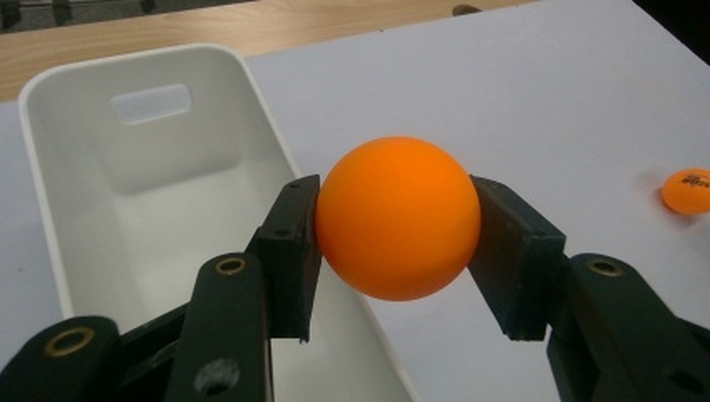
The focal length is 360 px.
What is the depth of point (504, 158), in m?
0.32
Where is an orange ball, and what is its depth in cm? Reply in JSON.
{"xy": [397, 210], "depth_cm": 8.0}
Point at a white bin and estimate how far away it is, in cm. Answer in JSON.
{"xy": [163, 168], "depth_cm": 23.7}
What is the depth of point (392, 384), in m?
0.14
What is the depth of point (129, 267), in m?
0.22
